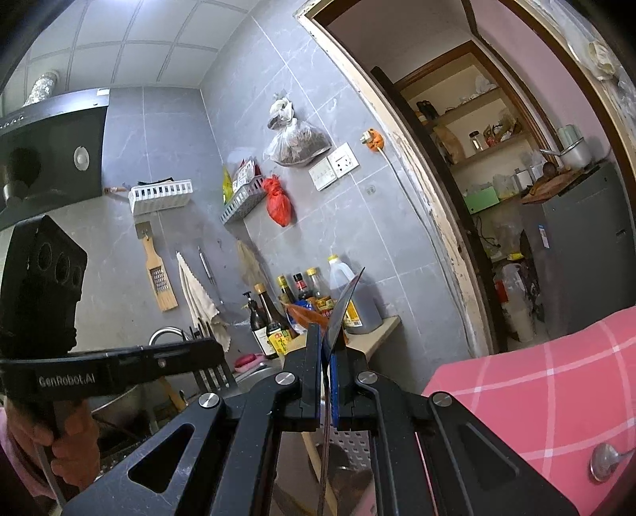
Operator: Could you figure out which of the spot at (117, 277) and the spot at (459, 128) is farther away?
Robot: The spot at (459, 128), it's more distant.
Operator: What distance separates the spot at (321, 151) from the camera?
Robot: 0.702 m.
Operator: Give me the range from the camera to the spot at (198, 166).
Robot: The depth is 0.981 m.
